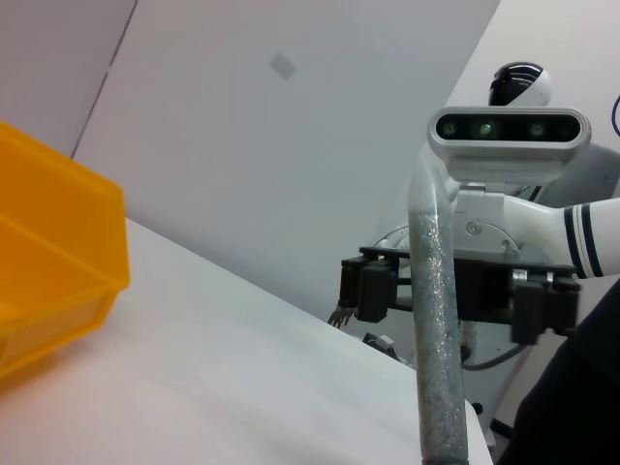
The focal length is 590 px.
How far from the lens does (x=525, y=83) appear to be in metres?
1.915

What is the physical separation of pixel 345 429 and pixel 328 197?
1.077 feet

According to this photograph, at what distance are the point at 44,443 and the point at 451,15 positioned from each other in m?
0.620

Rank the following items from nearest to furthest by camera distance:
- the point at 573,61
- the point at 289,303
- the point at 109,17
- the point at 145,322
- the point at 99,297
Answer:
the point at 99,297 < the point at 145,322 < the point at 109,17 < the point at 289,303 < the point at 573,61

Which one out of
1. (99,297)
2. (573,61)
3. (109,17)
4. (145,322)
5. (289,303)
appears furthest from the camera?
(573,61)

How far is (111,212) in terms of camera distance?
0.421 metres

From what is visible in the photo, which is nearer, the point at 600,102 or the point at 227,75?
the point at 227,75

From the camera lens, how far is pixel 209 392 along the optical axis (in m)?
0.464

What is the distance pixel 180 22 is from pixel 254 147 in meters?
0.174

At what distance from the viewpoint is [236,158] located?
75.6cm

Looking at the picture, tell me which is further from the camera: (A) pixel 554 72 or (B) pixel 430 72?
(A) pixel 554 72

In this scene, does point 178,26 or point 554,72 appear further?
point 554,72

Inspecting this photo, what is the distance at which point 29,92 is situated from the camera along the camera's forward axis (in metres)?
0.621

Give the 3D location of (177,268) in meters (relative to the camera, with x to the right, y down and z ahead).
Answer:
(-0.145, 0.039, 0.681)

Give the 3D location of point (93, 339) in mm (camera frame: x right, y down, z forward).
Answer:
(-162, 81, 458)

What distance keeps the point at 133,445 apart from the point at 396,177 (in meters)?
0.487

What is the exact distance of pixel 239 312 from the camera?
2.124ft

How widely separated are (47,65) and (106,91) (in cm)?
12.3

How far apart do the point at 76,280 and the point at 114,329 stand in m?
0.079

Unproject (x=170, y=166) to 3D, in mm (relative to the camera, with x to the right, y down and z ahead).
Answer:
(-171, -89, 763)

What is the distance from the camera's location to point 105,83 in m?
0.746

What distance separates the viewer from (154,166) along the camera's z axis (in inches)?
30.09

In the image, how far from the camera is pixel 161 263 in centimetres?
67.5
